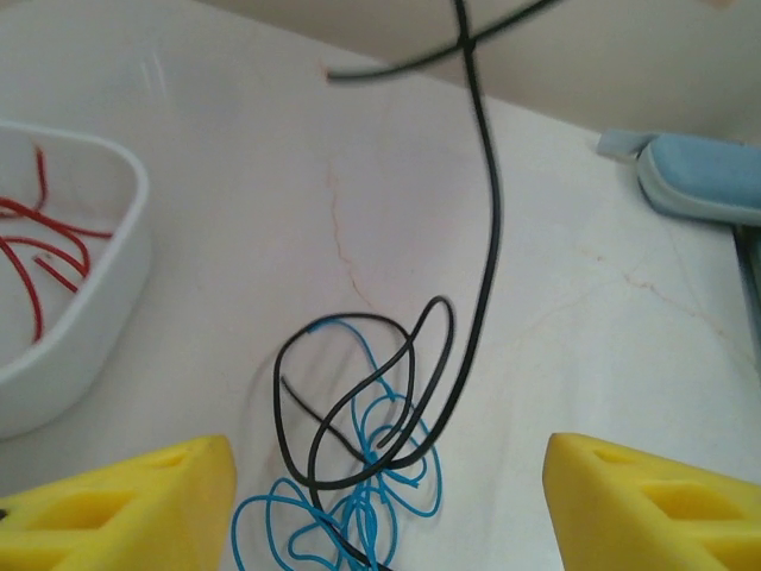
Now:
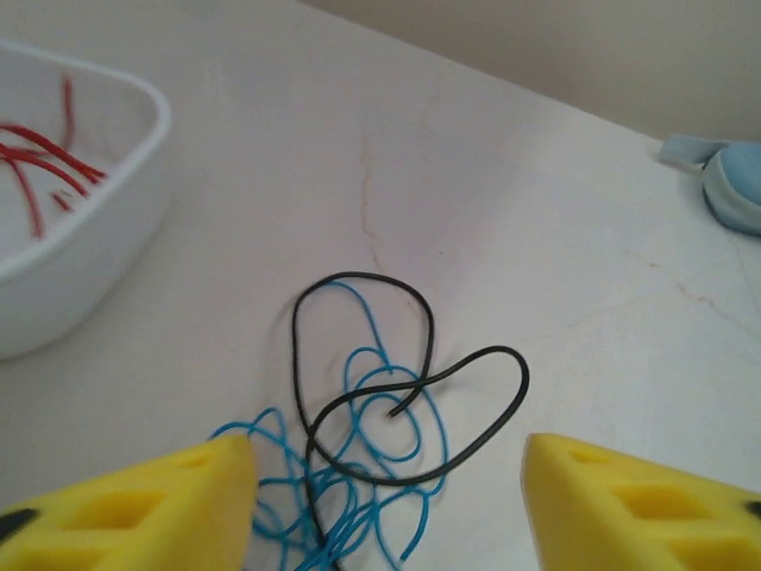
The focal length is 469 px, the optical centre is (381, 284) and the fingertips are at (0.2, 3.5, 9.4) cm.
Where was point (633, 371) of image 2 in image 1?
[591, 363]
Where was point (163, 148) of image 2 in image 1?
[144, 213]
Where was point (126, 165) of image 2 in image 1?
[115, 243]
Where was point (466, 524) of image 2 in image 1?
[466, 530]
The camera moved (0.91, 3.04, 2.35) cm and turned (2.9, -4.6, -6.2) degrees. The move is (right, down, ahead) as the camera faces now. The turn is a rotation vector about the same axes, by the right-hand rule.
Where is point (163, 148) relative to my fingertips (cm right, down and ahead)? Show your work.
In image 1: (144, 213)
Lens distortion: small
Corrected for the turn = (144, 213) rotated by (-2.9, 4.6, 6.2) degrees = (198, 217)
Parallax in y = 217 − 148 = 69 px
Pixels from centre = 217 − 284 = -67 px
Depth = (focal length × move down − pixels from centre × move ahead) ÷ parallax = (469 × 3.04 − (-67) × 2.35) ÷ 69 = (1425.76 − (-157.45)) ÷ 69 = 1583.21 ÷ 69 = 22.9 cm
Right of the camera ≈ -10.8 cm
Down from the camera ≈ -6.8 cm
Offset = (right, down, depth) − fingertips = (-10.8, -6.8, 22.9) − (0.2, 3.5, 9.4) = (-11.0, -10.3, 13.5) cm
Between the fingers? no
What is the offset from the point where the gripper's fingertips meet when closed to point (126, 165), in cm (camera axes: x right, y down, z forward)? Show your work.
In image 1: (115, 243)
Lens distortion: small
Corrected for the turn = (115, 243) rotated by (-2.9, 4.6, 6.2) degrees = (168, 243)
Parallax in y = 243 − 165 = 78 px
Pixels from centre = 243 − 284 = -41 px
Depth = (focal length × move down − pixels from centre × move ahead) ÷ parallax = (469 × 3.04 − (-41) × 2.35) ÷ 78 = (1425.76 − (-96.35)) ÷ 78 = 1522.11 ÷ 78 = 19.5 cm
Right of the camera = (x − centre x) × depth ÷ focal length = (126 − 381) × 19.5 ÷ 469 = -10.6 cm
Down from the camera = (y − centre y) × depth ÷ focal length = (165 − 284) × 19.5 ÷ 469 = -4.9 cm
Offset = (right, down, depth) − fingertips = (-10.6, -4.9, 19.5) − (0.2, 3.5, 9.4) = (-10.8, -8.4, 10.1) cm
Between the fingers? no
